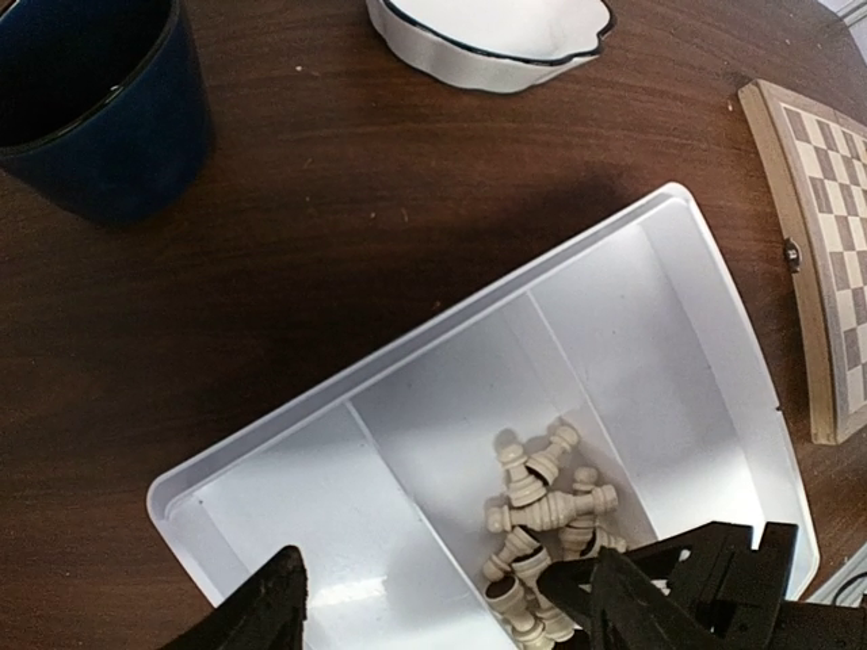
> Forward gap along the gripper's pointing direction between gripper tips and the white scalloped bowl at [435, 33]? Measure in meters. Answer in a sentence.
The approach-axis offset between the TCP and the white scalloped bowl at [435, 33] is 0.144 meters.
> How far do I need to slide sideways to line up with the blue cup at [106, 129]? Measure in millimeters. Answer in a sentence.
To be in line with the blue cup at [106, 129], the fingertips should slide 103 millimeters to the left.
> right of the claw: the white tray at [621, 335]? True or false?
True.
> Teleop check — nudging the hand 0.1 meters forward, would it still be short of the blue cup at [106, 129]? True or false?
False.
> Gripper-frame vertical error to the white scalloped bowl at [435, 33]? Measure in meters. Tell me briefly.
Go 0.138 meters up.
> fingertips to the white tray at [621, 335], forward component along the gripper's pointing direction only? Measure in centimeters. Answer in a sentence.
The along-axis distance from the fingertips to the white tray at [621, 335] works out to 14.0 centimeters.
